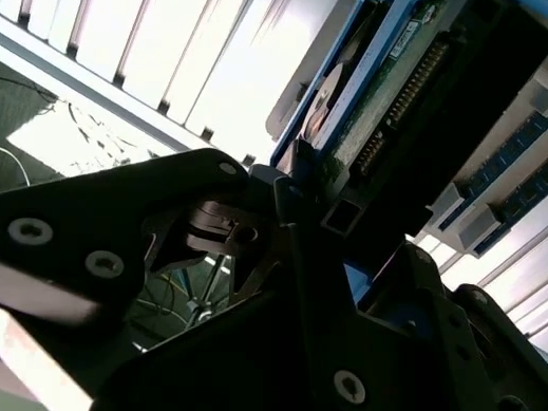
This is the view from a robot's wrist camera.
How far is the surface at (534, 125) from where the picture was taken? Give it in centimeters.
27.6 centimeters
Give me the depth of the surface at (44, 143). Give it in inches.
53.9 inches
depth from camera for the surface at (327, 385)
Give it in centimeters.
6.5 centimeters
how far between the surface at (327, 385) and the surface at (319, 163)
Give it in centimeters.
9.0 centimeters
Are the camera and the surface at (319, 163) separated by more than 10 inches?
Nope
